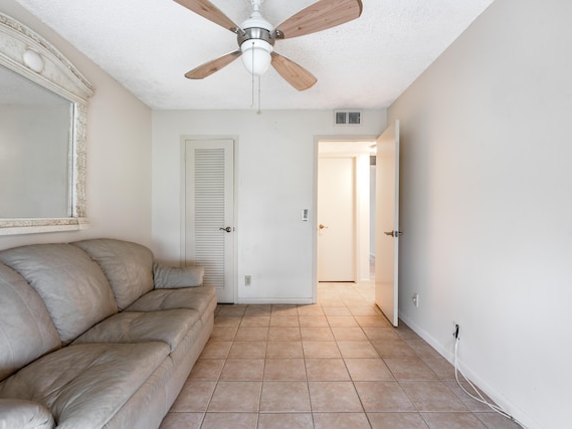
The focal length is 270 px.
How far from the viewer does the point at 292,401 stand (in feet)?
5.29

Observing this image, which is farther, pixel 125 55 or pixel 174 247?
pixel 174 247

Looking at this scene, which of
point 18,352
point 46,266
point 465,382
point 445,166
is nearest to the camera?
point 18,352

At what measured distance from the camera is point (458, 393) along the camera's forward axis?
5.54 feet

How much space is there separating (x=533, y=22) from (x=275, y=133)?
239 centimetres

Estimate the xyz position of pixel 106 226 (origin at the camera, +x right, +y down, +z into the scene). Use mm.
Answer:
(-1658, 110, 2465)

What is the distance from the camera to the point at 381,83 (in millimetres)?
2653

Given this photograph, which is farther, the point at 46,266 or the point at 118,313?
the point at 118,313

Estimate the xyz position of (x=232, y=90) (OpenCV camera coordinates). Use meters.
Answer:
(-0.56, -1.29, 2.79)

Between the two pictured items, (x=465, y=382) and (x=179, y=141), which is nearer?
(x=465, y=382)

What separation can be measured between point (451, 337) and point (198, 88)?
3.17 meters

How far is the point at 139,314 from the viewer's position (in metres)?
1.83

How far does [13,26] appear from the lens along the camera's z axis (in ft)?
5.08

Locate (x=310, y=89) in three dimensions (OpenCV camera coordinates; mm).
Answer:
(247, -1288, 2763)

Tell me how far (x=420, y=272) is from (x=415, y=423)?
51.9 inches

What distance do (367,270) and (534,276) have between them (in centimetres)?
313

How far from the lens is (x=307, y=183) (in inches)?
131

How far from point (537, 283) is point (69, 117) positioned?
3140 mm

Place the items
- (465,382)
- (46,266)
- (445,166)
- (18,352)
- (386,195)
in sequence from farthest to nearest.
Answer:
(386,195) → (445,166) → (465,382) → (46,266) → (18,352)

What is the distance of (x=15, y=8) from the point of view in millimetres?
1627

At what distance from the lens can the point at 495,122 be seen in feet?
5.28

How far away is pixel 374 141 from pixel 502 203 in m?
1.99

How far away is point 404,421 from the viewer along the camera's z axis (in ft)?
4.80
